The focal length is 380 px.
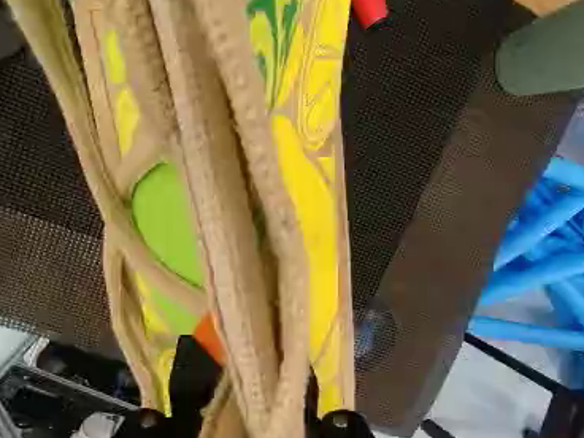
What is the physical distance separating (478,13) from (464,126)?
0.364ft

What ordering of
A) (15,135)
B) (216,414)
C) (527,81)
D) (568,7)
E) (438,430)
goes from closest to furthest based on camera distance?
(216,414)
(15,135)
(568,7)
(527,81)
(438,430)

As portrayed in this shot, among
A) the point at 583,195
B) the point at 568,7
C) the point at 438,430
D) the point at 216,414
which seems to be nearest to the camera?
the point at 216,414

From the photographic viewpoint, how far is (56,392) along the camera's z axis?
62.6 centimetres

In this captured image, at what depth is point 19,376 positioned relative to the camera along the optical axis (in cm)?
60.7

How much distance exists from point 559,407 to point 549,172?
1.853ft

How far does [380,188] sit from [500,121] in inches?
6.07

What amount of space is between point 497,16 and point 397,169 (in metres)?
0.185

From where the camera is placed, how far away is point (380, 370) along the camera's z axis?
463mm

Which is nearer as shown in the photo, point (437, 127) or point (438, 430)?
point (437, 127)

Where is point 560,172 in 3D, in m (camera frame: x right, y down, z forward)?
(0.654, -0.109, 1.036)

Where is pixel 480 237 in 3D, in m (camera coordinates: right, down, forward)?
(0.217, 0.024, 0.475)

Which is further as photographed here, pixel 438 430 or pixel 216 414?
pixel 438 430

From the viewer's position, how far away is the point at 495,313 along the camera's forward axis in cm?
128.1

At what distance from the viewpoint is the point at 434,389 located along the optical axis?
19.39 inches

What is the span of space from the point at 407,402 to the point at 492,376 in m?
1.069

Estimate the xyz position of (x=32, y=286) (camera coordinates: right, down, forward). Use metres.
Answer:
(-0.259, 0.066, 0.343)

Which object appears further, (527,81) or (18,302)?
(527,81)

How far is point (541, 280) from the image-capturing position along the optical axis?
1.124m

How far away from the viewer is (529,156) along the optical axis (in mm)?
476

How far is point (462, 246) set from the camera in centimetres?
47.0

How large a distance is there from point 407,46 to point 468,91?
8.5 centimetres

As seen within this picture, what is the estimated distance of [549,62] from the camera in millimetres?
393
